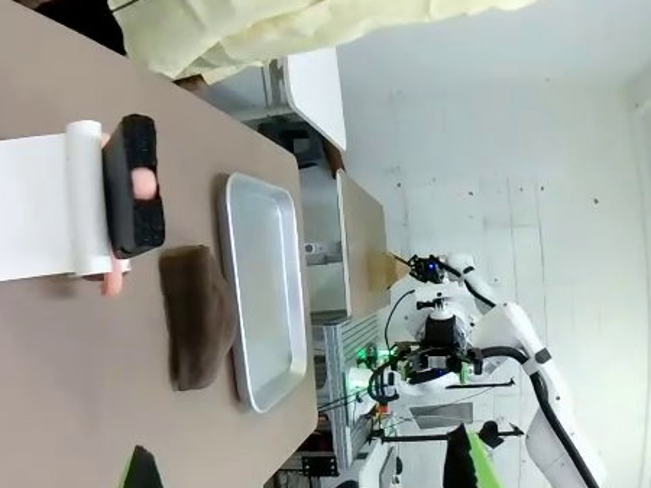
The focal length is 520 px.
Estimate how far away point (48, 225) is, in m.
0.34
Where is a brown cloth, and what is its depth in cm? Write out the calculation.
Position in the image: (201, 313)
Edge pixels: (193, 247), (209, 384)
Size in the image = sqrt((209 - 193)^2 + (384 - 247)^2) = 138 px
Physical size ≈ 16.8 cm
Depth = focal length * physical size / size in the image = 520 * 16.8 / 138 = 63.3 cm
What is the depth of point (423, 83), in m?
3.64
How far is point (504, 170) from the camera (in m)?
3.68
